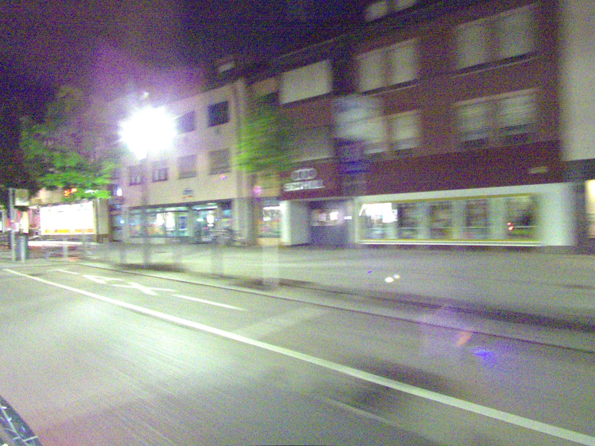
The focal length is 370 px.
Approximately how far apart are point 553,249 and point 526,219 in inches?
50.2

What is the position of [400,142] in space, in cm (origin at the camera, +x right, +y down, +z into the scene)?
(438, -333, 1584)

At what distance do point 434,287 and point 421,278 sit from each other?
1289 millimetres

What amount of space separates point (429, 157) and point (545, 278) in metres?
7.20

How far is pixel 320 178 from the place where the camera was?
16.7m

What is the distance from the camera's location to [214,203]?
71.7ft

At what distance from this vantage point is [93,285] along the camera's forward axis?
9360 mm

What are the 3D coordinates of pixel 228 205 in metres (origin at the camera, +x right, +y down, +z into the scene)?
(-4.26, -1.06, 22.86)

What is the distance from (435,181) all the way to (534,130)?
3688mm

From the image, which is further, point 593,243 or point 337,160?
point 337,160

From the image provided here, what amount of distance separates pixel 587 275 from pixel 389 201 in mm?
7914

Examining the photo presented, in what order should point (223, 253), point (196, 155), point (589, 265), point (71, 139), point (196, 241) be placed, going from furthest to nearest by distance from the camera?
point (196, 241) > point (196, 155) > point (223, 253) > point (71, 139) > point (589, 265)

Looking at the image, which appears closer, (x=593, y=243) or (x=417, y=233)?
(x=593, y=243)

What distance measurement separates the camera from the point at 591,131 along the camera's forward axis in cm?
1220

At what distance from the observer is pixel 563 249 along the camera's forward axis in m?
12.7

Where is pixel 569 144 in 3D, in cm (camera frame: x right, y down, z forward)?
(912, -255, 1249)

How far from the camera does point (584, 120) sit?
1230 centimetres

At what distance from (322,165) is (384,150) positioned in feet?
9.10

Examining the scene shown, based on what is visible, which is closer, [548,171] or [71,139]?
[548,171]

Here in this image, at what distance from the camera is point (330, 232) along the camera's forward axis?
19.9 metres

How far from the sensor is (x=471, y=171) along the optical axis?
14194mm

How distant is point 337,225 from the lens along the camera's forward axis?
1966cm

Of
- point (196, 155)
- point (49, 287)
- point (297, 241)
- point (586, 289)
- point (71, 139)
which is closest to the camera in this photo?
point (586, 289)
